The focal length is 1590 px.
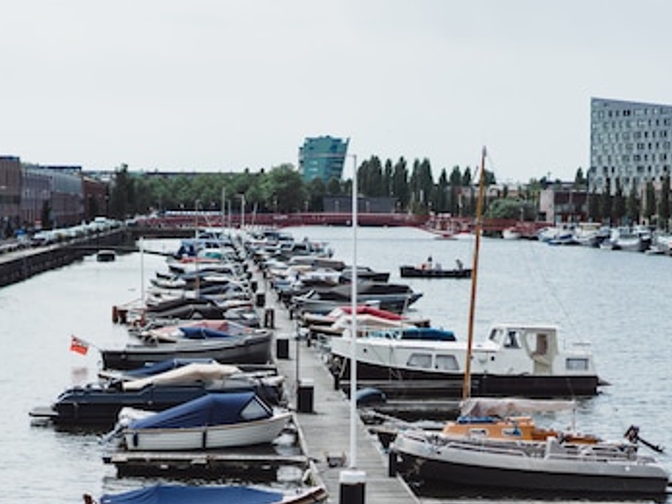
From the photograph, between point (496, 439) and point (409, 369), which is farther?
point (409, 369)

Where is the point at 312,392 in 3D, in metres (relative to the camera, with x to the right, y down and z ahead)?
(-0.95, 5.77, 64.99)

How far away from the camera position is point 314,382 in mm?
74180

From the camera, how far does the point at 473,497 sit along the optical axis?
170 ft

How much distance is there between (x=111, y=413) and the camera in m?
65.4

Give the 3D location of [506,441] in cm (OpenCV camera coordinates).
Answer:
(567, 629, 5282)

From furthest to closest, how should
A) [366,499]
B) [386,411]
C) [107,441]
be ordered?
1. [386,411]
2. [107,441]
3. [366,499]

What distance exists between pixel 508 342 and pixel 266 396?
49.2 ft

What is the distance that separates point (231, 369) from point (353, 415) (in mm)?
22449

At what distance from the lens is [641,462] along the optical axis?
174ft

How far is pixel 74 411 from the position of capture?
6576 centimetres

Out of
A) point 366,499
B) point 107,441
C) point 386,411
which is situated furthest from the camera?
point 386,411

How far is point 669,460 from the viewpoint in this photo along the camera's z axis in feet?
206

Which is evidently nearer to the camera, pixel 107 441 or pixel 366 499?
pixel 366 499

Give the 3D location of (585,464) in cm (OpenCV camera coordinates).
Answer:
(818, 695, 5206)

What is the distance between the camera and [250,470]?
5627 cm

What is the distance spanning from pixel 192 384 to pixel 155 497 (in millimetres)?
22369

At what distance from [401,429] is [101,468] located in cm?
1136

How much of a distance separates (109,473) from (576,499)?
53.6 ft

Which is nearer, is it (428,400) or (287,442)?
(287,442)

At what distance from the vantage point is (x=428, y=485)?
5343 centimetres

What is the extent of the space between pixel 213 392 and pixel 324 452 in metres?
12.7

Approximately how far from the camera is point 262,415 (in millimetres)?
57982
